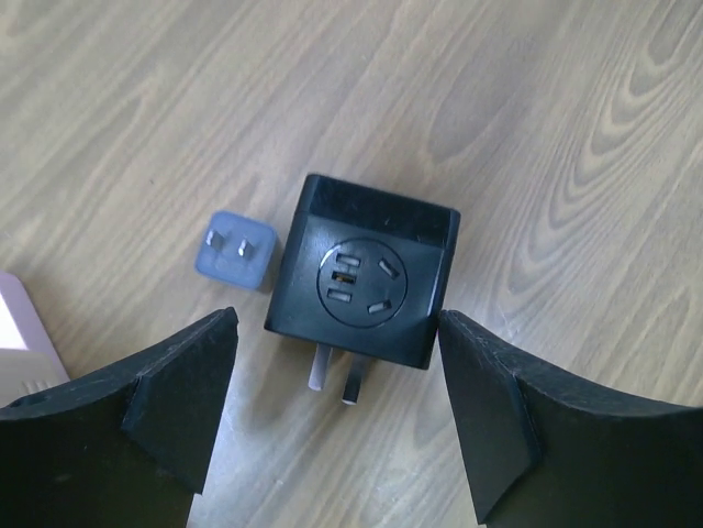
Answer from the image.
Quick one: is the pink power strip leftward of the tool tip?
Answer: yes
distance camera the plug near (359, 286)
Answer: 15 centimeters, roughly.
